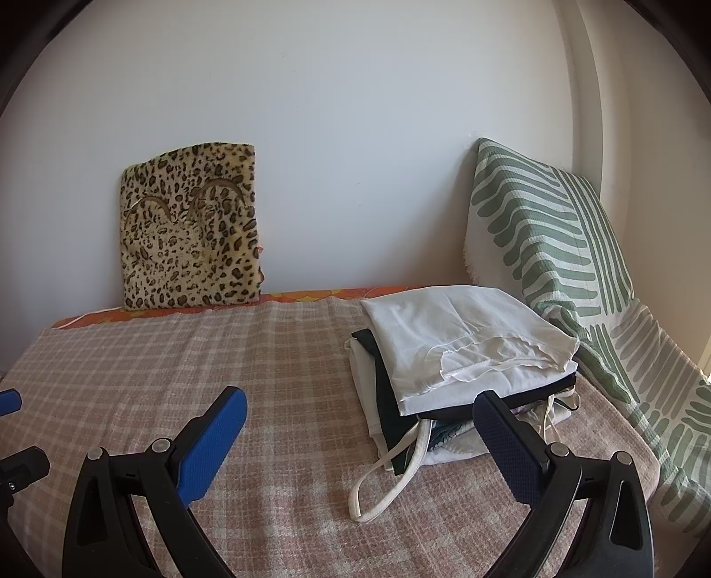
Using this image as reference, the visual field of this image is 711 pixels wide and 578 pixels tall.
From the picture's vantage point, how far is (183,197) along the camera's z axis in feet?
1.539

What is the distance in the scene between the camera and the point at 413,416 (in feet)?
0.722

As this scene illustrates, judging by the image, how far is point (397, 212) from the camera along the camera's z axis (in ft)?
2.163

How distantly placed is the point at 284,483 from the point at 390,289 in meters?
0.497

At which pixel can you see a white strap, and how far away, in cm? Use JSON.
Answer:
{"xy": [391, 483], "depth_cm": 18.8}

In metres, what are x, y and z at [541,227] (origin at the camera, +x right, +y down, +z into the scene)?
(0.431, -0.184, 0.521)

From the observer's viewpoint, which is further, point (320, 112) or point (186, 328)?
point (320, 112)

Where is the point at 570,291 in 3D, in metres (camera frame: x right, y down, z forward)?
(0.492, -0.035, 0.497)

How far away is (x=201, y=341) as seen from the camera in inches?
15.14

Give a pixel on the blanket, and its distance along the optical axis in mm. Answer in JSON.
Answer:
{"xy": [178, 356], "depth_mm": 344}

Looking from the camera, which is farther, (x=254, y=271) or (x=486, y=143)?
(x=486, y=143)

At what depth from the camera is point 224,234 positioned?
0.498 meters

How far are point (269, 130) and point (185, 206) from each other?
251mm

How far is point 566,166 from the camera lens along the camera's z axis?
2.380ft

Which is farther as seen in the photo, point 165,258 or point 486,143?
point 486,143

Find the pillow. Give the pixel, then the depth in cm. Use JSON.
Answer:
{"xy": [556, 240], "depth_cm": 52.4}

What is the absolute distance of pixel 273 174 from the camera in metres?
0.548

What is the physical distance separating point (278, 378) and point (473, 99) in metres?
0.845

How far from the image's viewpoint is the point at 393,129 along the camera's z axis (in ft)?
1.871

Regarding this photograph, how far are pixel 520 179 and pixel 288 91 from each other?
611 millimetres
